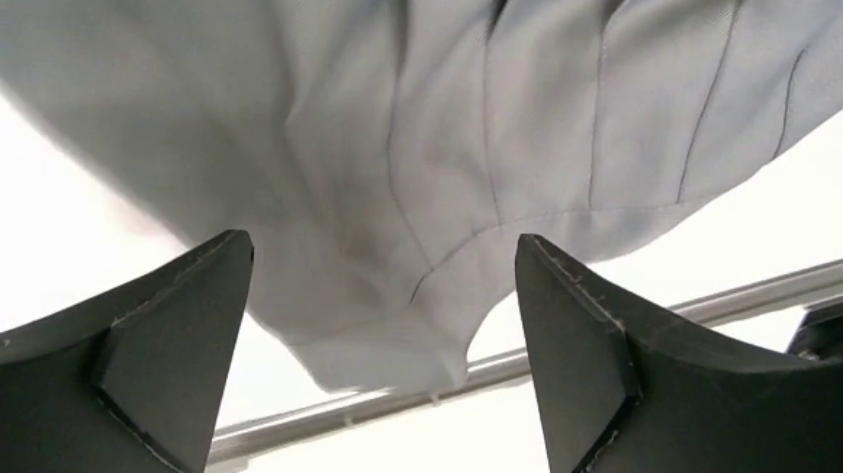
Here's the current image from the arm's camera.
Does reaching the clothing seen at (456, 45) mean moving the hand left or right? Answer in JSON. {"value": "right"}
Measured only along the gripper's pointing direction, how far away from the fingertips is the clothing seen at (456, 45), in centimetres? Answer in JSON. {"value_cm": 9.8}
